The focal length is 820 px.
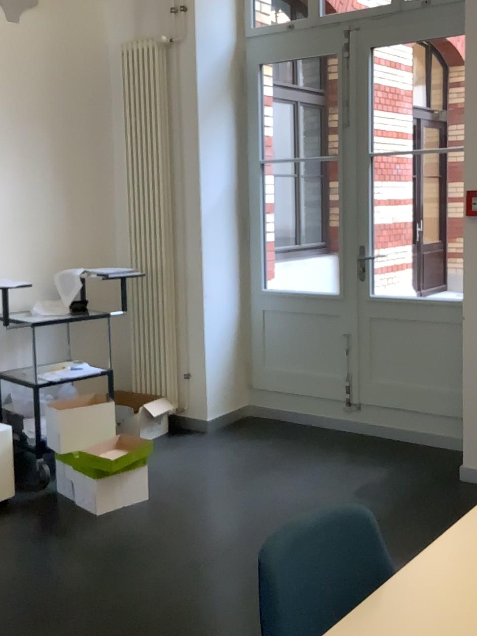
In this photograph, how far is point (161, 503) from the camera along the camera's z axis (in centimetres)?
426

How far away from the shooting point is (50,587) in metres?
3.36

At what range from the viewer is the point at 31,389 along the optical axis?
15.5 feet

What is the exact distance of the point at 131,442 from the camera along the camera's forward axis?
14.5 ft

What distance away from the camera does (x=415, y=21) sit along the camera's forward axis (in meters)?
4.42

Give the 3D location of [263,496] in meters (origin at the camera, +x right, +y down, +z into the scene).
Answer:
(0.13, 0.93, 4.33)

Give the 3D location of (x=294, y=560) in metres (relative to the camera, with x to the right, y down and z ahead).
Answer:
(0.11, 0.48, 1.66)

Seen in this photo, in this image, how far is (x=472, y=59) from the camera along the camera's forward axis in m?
3.57

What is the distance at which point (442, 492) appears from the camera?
425 cm

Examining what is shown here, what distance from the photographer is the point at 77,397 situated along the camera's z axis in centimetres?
455

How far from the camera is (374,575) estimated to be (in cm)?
185

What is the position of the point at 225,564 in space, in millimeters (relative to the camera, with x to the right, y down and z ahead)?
(-52, 1040, 3519)
